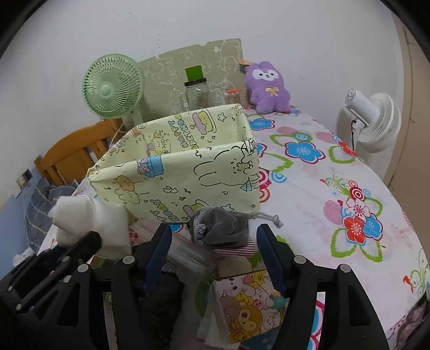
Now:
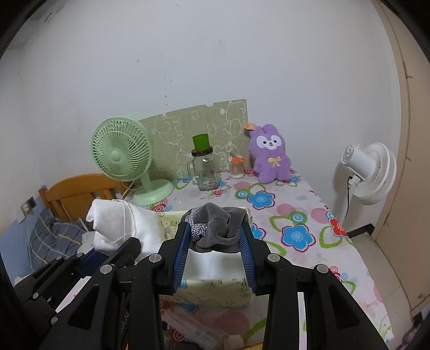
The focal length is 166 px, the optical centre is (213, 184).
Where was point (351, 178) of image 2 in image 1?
[354, 122]
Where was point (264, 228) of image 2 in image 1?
[264, 143]
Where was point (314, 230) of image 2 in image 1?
[321, 147]
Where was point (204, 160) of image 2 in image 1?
[197, 89]
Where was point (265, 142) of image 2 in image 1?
[261, 74]
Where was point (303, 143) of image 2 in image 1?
[302, 84]
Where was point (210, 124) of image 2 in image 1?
[204, 61]
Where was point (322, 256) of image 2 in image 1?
[336, 169]
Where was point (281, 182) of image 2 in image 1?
[281, 113]
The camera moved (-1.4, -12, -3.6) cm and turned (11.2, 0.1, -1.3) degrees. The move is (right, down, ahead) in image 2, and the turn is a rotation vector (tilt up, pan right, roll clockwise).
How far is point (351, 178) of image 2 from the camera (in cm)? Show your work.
In image 1: (354, 122)
Lens distortion: too large to triangulate
Estimated depth ≈ 52.8 cm
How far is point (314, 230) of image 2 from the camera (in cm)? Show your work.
In image 1: (321, 147)
Lens distortion: too large to triangulate
Estimated depth ≈ 32.0 cm
